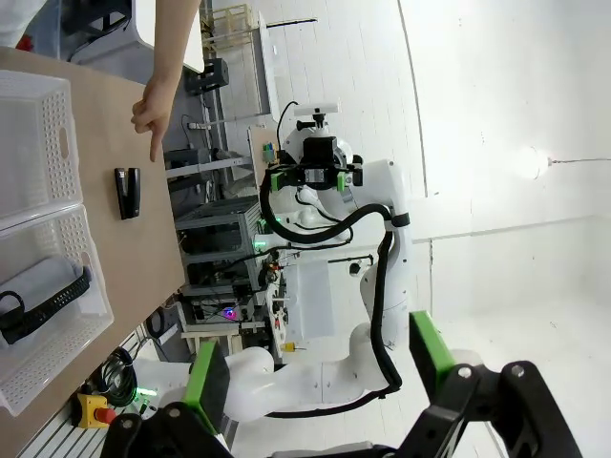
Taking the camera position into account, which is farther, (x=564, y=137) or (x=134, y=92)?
(x=564, y=137)

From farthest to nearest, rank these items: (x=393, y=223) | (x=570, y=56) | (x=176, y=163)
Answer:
(x=570, y=56), (x=176, y=163), (x=393, y=223)

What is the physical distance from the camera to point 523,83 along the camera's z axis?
10.468 feet

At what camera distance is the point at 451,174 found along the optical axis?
3626 millimetres

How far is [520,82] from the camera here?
319.6 cm

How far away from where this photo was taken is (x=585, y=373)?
2260mm

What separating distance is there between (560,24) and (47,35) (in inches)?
196.96

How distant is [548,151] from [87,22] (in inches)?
176.16

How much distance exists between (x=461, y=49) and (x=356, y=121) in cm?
151.0

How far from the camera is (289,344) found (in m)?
2.56

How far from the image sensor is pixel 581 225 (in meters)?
3.43

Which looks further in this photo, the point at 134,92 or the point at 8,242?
the point at 134,92

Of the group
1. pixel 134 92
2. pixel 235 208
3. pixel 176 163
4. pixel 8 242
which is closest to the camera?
pixel 8 242

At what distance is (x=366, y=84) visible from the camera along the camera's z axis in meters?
3.52

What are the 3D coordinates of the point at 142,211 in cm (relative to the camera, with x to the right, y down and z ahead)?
(-41.9, -5.9, 81.4)

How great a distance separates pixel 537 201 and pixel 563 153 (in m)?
0.71

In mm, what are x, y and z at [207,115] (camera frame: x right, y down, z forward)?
(-1117, -1326, 3625)

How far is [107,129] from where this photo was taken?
26.21 inches

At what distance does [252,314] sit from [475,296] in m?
2.79

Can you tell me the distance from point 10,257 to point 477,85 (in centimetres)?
411.9

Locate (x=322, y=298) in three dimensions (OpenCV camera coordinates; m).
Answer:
(0.111, 0.480, 2.580)

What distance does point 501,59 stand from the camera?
3.17 m

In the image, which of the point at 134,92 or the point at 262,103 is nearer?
the point at 134,92
